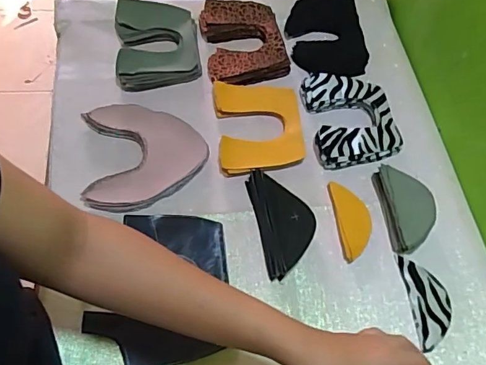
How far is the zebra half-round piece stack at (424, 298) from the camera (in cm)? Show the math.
Edges: (403, 256), (429, 353)
Actual size: about 12.6 cm
Apparent size = sqrt((429 - 403)^2 + (353 - 256)^2) = 100 px
Focal length: about 470 px
Distance = focal length * actual size / apparent size = 470 * 12.6 / 100 = 59.2 cm
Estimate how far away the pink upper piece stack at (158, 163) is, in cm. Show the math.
Edges: (80, 198), (207, 143)
Actual size: about 19.7 cm
Apparent size = sqrt((207 - 80)^2 + (198 - 143)^2) = 138 px
Distance = focal length * actual size / apparent size = 470 * 19.7 / 138 = 67.1 cm
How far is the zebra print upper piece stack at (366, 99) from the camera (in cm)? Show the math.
Edges: (325, 73), (350, 167)
Actual size: about 14.7 cm
Apparent size = sqrt((350 - 325)^2 + (167 - 73)^2) = 97 px
Distance = focal length * actual size / apparent size = 470 * 14.7 / 97 = 71.2 cm
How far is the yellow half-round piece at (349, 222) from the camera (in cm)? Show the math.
Edges: (332, 181), (351, 262)
Actual size: about 11.3 cm
Apparent size = sqrt((351 - 332)^2 + (262 - 181)^2) = 83 px
Distance = focal length * actual size / apparent size = 470 * 11.3 / 83 = 64.0 cm
